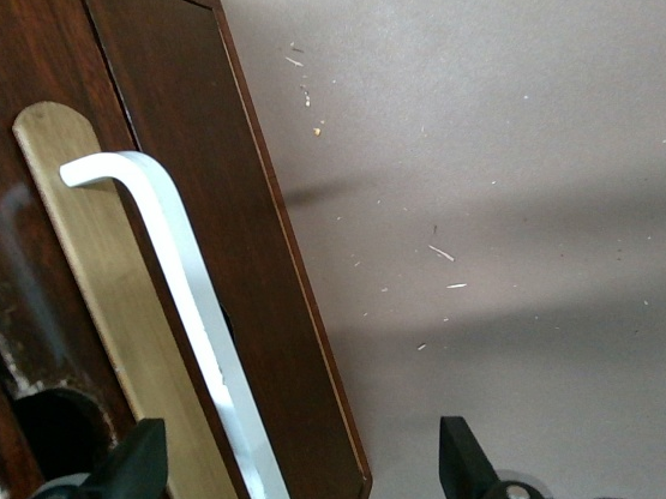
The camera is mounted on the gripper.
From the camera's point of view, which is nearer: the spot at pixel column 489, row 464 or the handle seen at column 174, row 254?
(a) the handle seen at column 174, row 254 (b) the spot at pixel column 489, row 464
b
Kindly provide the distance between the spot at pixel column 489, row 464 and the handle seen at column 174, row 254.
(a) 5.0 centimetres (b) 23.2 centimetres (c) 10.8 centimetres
c
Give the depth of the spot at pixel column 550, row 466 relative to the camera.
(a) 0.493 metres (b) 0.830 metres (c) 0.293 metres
c
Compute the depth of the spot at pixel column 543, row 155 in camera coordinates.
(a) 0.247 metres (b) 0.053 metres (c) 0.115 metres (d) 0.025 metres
a
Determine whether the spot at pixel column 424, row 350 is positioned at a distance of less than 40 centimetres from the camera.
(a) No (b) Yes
b
